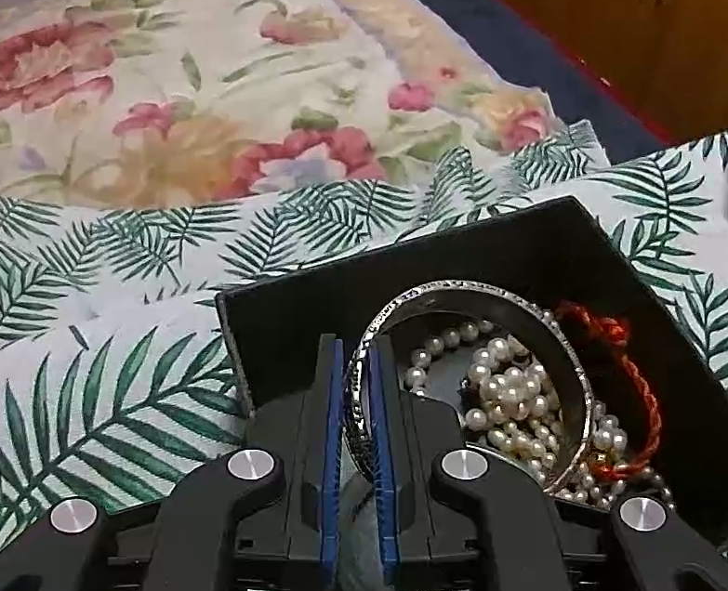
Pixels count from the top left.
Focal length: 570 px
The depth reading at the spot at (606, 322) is 179 millimetres.
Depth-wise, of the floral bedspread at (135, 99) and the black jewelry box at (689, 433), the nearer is the black jewelry box.
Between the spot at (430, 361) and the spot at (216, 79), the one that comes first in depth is the spot at (430, 361).
